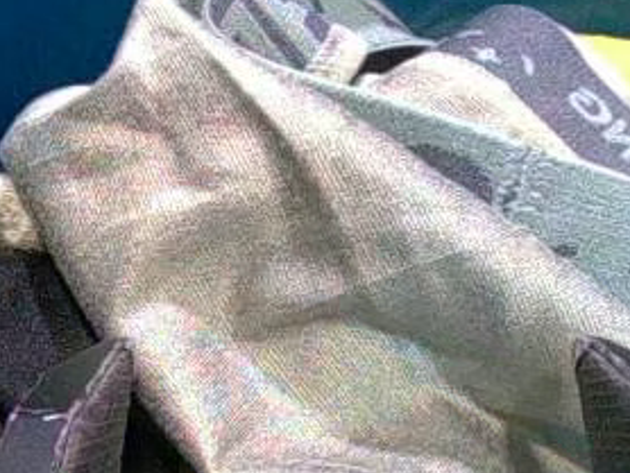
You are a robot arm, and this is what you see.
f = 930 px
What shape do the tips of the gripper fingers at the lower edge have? They taper to blunt points.
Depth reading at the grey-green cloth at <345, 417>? It's about 0.122 m away.
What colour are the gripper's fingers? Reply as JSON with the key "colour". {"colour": "black"}
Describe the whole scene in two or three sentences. A pile of crumpled fabric fills most of the view, with a large pale beige-grey cloth on top and other cloths and bands bunched behind it. Two dark gripper fingers reach in from the lower left and lower right. The upper corners of the background are a dark blue-green.
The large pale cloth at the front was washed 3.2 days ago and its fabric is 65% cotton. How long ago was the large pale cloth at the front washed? 3.2 days ago
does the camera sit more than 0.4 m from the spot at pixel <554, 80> No
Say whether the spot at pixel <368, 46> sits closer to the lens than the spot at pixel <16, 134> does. No
